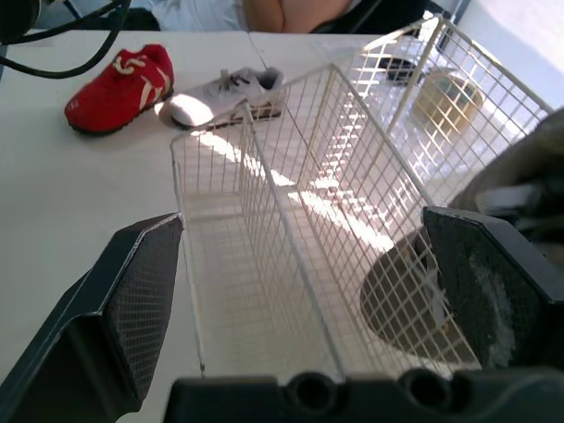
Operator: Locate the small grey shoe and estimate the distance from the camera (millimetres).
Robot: (225, 93), 479 millimeters
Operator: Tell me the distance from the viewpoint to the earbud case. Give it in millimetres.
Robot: This photo doesn't show any earbud case.
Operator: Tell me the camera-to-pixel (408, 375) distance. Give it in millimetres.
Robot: 50 millimeters
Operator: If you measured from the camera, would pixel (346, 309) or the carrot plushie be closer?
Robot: I don't see the carrot plushie anywhere in the frame.
